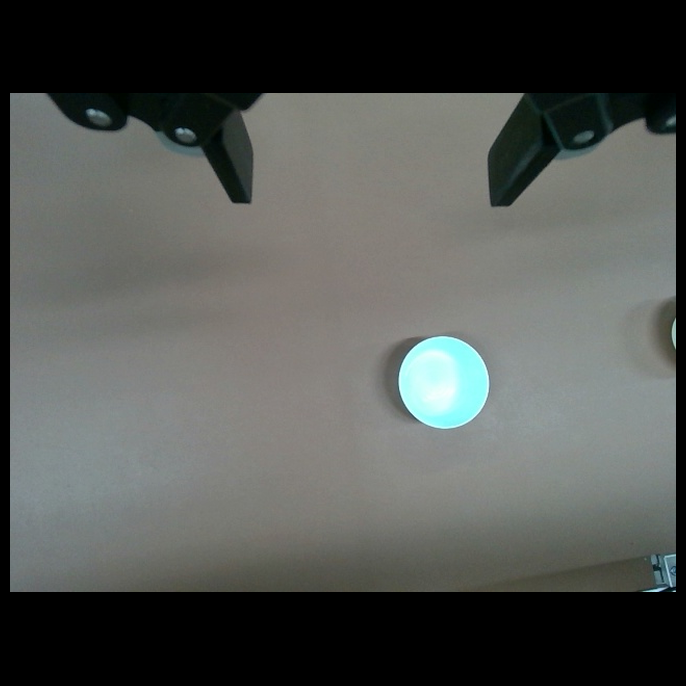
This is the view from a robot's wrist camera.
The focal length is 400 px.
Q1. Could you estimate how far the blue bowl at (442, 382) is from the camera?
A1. Approx. 22.2 in.

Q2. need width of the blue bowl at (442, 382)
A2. Approx. 4.8 in.

